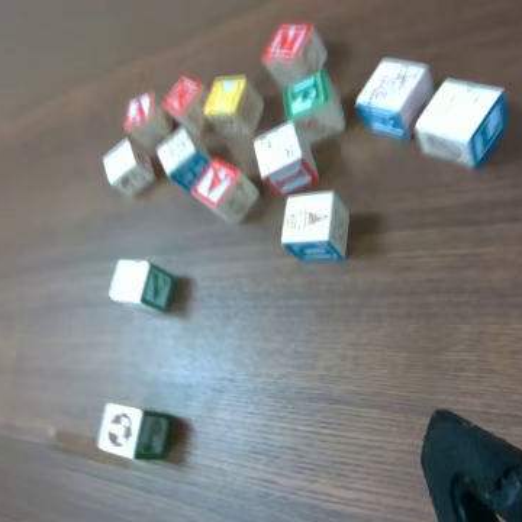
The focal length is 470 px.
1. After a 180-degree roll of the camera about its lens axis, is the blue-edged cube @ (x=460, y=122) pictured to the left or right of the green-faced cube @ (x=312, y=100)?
left
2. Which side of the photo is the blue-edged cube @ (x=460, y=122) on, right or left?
right
